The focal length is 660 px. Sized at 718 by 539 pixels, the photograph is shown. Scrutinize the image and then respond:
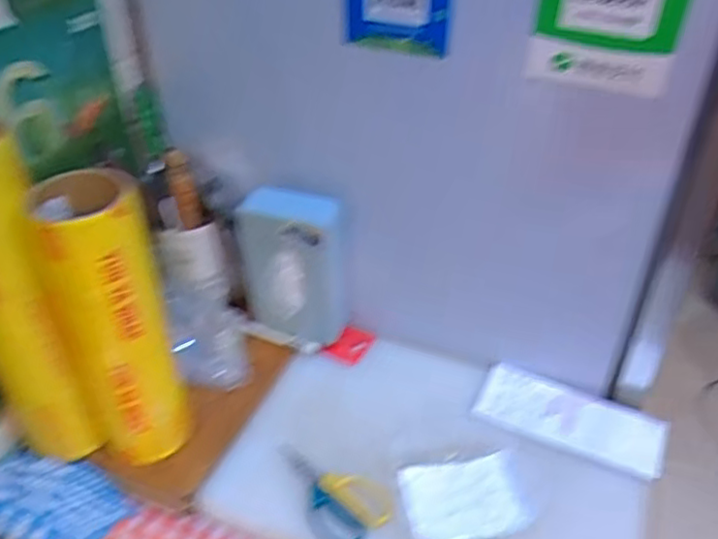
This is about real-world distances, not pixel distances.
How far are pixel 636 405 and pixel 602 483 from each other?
0.499 ft

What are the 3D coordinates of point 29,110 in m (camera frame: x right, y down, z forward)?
(-0.334, -0.162, 0.671)

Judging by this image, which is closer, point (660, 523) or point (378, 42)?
point (378, 42)

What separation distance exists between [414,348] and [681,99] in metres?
0.448

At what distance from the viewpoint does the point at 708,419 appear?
85.54 inches

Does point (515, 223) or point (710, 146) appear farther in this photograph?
point (515, 223)

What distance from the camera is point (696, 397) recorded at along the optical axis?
2.234 meters

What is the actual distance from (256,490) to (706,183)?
60.4 cm

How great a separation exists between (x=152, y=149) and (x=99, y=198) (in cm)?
28.6

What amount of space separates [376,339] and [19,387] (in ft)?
1.457

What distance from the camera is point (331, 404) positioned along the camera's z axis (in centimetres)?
81.7

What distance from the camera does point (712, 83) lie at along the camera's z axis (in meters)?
0.615

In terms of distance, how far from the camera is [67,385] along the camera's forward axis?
0.682 metres

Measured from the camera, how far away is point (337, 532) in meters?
0.674

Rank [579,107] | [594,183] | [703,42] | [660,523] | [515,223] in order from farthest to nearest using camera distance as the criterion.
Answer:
1. [660,523]
2. [515,223]
3. [594,183]
4. [579,107]
5. [703,42]

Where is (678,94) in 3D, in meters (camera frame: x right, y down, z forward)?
(0.297, -0.162, 0.613)

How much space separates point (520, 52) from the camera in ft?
2.044

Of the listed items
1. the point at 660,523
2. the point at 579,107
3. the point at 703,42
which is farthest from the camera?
the point at 660,523

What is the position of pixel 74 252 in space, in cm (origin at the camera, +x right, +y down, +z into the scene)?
(-24.6, -1.5, 57.2)

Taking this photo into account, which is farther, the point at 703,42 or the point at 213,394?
the point at 213,394

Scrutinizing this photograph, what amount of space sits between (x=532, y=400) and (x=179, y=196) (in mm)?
498

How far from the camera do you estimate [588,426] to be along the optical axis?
0.792m

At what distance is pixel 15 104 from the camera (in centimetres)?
65.1
